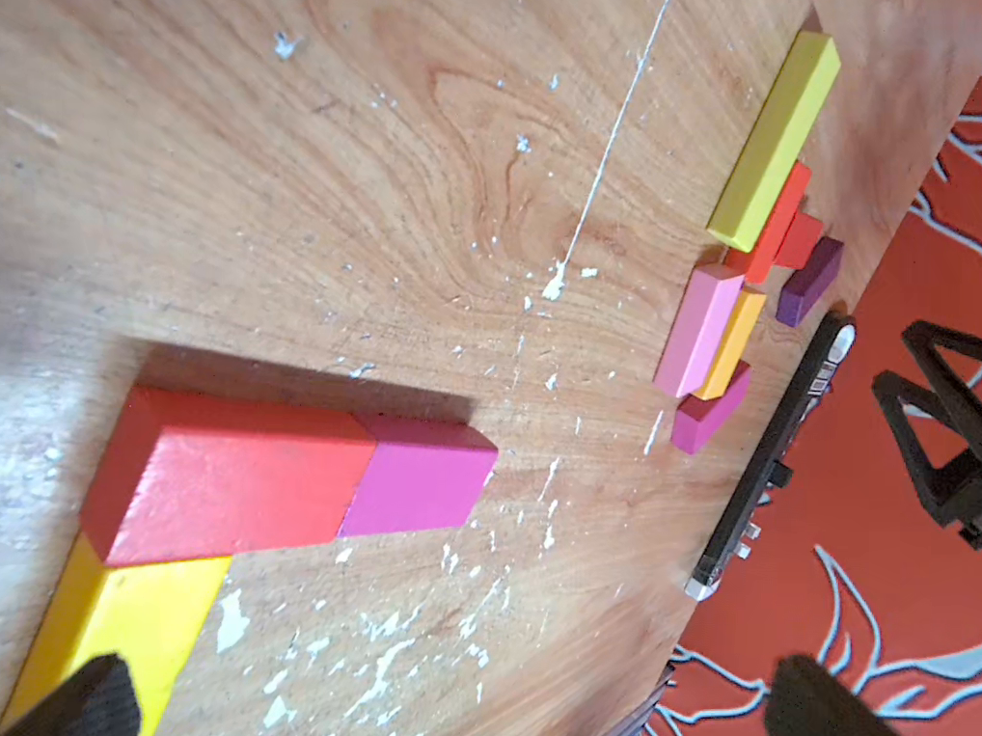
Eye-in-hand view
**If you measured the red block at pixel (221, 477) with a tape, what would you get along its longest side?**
6.0 cm

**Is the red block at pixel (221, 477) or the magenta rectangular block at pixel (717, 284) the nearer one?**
the red block

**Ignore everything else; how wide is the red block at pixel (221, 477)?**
3.3 cm

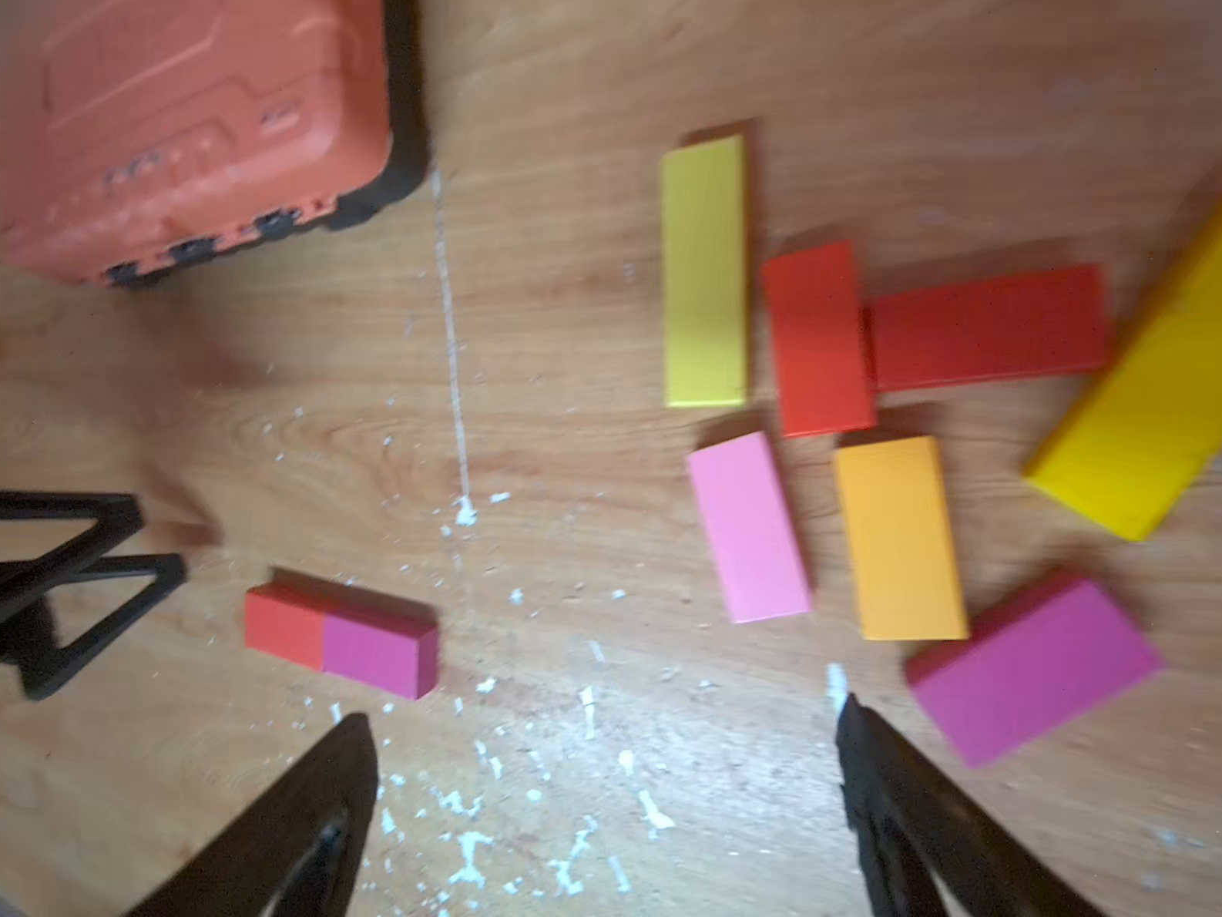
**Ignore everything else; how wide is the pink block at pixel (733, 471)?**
2.9 cm

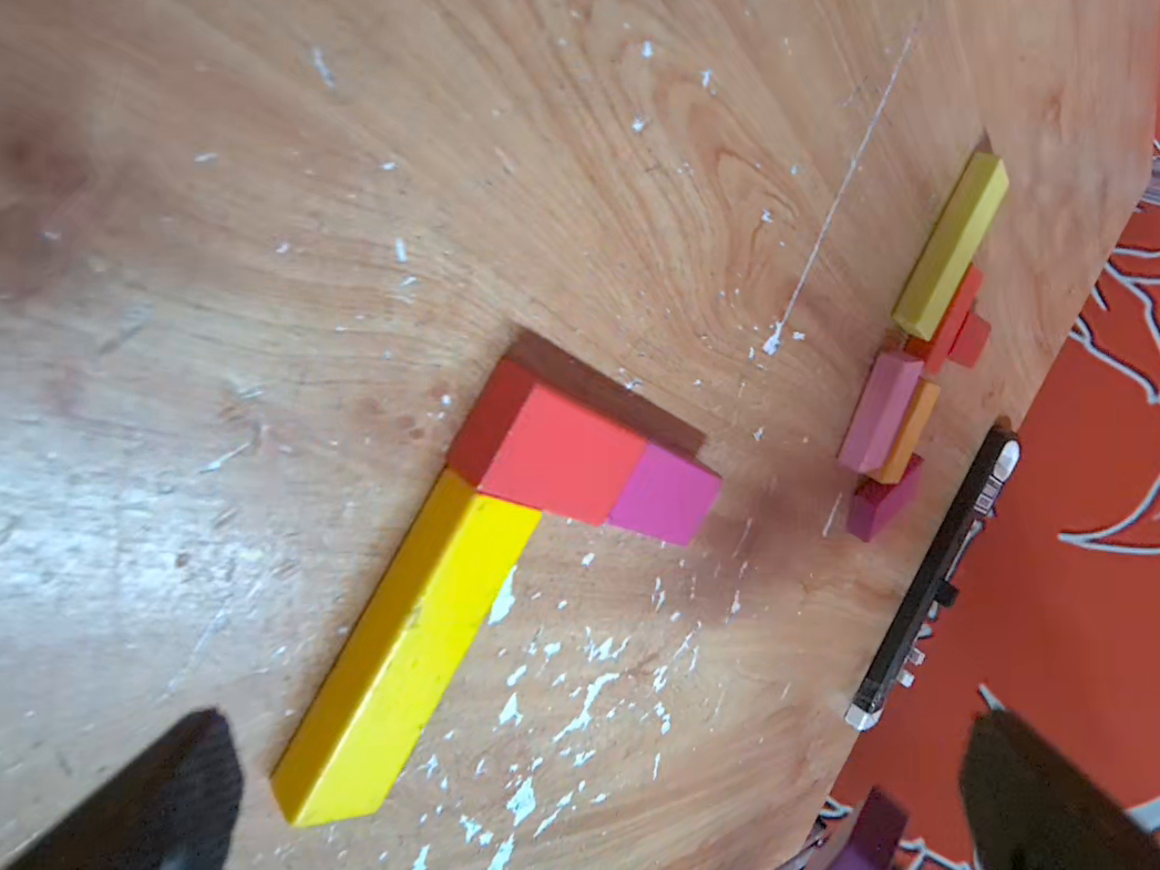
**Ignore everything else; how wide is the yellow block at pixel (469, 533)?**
3.0 cm

